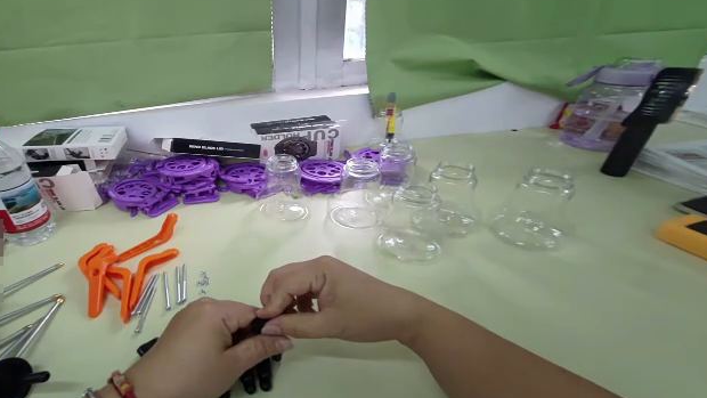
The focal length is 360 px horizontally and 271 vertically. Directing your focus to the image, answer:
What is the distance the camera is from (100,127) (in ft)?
1.670

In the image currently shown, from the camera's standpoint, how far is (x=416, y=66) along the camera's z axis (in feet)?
2.332

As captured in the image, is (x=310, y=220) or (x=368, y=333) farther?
(x=310, y=220)

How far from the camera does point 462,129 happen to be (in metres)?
0.861

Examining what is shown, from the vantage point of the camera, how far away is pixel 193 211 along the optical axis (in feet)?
1.742

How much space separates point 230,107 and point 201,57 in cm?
12.8

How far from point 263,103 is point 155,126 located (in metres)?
0.204

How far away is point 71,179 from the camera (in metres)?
0.445

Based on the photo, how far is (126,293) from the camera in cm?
37.2

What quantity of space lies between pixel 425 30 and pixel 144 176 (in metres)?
0.612

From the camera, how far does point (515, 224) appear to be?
54.3 cm

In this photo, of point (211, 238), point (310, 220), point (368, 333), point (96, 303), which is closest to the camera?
point (368, 333)

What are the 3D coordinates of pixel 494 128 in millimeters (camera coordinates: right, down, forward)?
(286, -204, 892)

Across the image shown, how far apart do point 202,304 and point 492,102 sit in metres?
0.770

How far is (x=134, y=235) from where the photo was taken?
0.469 meters

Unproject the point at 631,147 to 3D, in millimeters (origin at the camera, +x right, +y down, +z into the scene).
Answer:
(388, -114, 691)

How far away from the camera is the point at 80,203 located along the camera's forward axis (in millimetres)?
483

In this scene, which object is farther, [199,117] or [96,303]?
[199,117]

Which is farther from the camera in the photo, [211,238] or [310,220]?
[310,220]

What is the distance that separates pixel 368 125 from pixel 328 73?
0.160 m

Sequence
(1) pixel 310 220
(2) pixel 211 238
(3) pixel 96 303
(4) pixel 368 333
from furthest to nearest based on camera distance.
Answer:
(1) pixel 310 220
(2) pixel 211 238
(3) pixel 96 303
(4) pixel 368 333

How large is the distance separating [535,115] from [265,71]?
1.933ft

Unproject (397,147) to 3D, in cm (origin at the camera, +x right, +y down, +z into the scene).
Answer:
(7.8, -12.8, 72.7)
